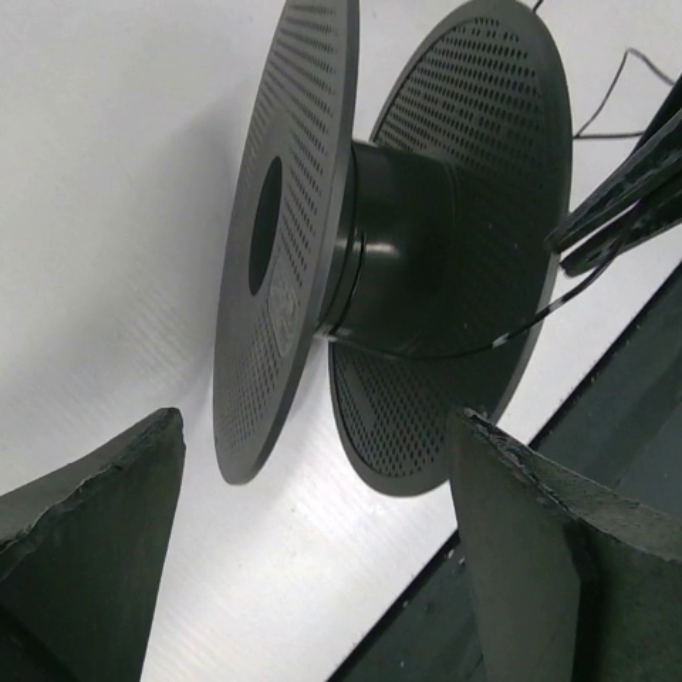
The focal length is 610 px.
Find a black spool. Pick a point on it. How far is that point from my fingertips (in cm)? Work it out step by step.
Where the fingertips would meet: pixel (311, 433), depth ~ 14.9 cm
Black spool: pixel (407, 273), depth ~ 21.6 cm
Forward = object depth - fingertip depth = 21.6 - 14.9 = 6.7 cm
Right of the fingertips ~ 3.3 cm
Down from the fingertips ~ -4.8 cm
Distance = sqrt(forward**2 + right**2 + down**2) = sqrt(6.7**2 + 3.3**2 + (-4.8)**2) = 8.9 cm
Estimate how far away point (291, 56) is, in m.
0.203
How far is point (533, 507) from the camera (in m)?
0.088
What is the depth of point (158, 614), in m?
0.320
